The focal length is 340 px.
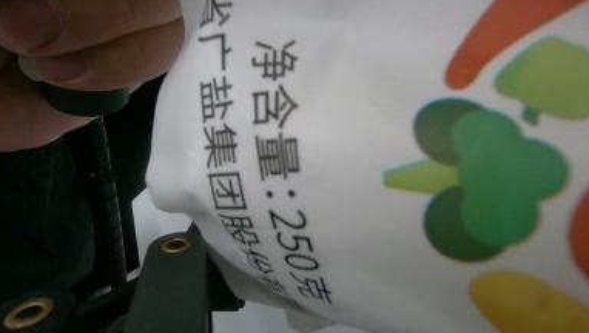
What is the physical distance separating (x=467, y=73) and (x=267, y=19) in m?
0.037

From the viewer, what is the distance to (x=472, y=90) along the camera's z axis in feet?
0.165

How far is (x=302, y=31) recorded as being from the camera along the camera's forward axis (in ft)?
0.201

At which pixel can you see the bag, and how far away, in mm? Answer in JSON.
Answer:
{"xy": [393, 164], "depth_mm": 56}

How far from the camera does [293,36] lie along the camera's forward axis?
2.43 inches

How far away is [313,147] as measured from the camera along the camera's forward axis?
0.197 feet

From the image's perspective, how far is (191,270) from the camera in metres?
0.083

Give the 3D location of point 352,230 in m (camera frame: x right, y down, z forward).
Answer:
(0.010, 0.012, 0.061)

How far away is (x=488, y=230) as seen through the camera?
0.168ft

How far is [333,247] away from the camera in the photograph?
0.064 metres

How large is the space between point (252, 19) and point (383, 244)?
0.161ft

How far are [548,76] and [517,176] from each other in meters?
0.014

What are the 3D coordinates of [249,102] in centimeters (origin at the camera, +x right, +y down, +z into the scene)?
(-0.9, -1.2, 6.5)

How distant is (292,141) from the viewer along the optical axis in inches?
2.43

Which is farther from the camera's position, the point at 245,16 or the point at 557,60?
the point at 245,16

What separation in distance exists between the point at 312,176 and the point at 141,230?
1.120 ft
